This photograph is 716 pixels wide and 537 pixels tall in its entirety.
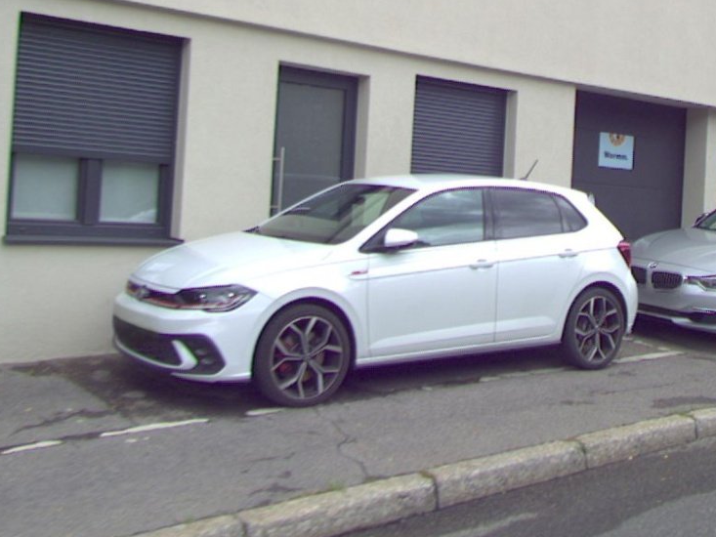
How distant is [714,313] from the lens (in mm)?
8337

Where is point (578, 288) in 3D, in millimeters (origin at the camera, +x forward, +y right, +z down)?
(7324, 1698, 151)

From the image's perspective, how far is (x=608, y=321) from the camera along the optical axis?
750 centimetres

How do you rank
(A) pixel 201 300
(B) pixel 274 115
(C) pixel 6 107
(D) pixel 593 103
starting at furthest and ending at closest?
1. (D) pixel 593 103
2. (B) pixel 274 115
3. (C) pixel 6 107
4. (A) pixel 201 300

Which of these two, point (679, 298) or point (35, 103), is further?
point (679, 298)

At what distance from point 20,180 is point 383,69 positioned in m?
3.22

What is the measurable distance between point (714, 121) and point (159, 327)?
26.8ft

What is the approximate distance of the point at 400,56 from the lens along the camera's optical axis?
29.0ft

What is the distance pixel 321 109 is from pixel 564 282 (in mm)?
2813

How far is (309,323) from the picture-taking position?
6.12m

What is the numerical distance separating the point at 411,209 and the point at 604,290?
1.80 meters

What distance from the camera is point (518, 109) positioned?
385 inches

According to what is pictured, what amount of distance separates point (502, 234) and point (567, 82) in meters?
3.57

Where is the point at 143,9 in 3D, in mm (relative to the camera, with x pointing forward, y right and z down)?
(7565, -1642, -1933)

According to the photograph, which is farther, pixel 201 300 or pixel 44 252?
pixel 44 252

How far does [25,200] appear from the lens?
757 cm

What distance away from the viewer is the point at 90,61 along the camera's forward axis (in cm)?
755

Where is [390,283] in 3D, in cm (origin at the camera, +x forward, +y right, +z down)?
(643, 23, 9)

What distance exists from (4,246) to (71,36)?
159 cm

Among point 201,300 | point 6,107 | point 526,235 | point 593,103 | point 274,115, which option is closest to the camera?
point 201,300

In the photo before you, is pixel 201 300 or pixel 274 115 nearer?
pixel 201 300

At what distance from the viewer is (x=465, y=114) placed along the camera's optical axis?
951cm

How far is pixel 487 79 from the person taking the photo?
31.1 feet
